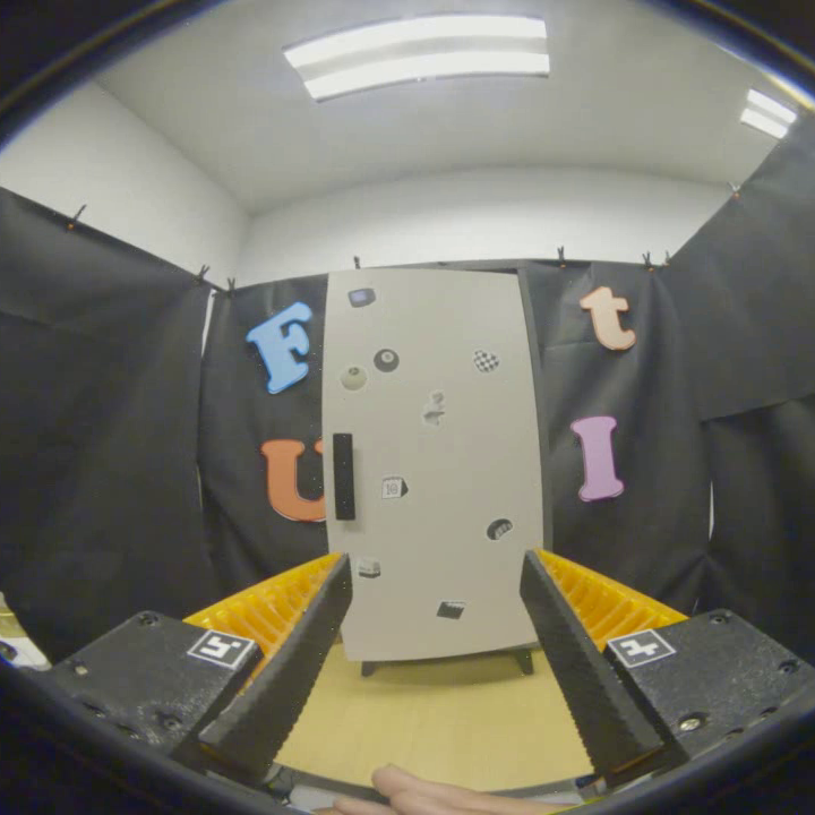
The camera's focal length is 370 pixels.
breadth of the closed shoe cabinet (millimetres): 378
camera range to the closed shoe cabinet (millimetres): 630
